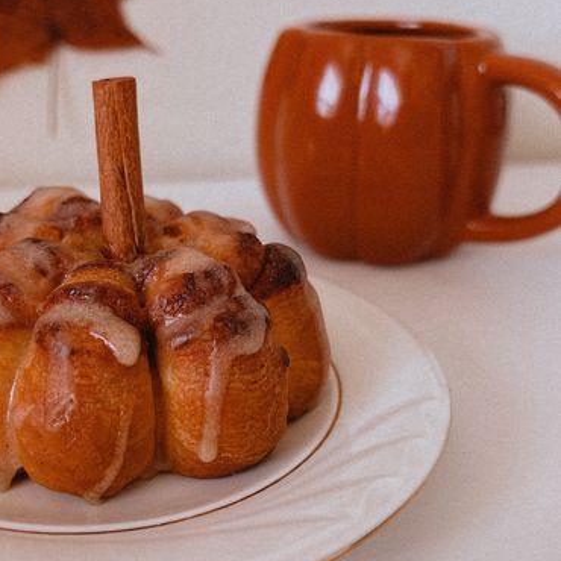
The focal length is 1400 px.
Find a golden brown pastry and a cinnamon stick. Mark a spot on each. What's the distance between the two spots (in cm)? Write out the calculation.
Golden brown pastry: pixel (102, 347), depth ~ 36.6 cm
Cinnamon stick: pixel (119, 166), depth ~ 41.0 cm
Difference across the image ~ 5.0 cm
Depth difference = 41.0 - 36.6 = 4.4 cm
Straight-line distance = sqrt(difference across the image**2 + depth difference**2) = sqrt(5.0**2 + 4.4**2) = 6.7 cm
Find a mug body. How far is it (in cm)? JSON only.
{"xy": [379, 135], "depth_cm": 51.9}
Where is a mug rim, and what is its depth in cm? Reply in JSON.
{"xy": [401, 29], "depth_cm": 56.2}
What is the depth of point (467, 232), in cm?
54.2
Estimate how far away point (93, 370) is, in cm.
36.5
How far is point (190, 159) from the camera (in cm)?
67.8
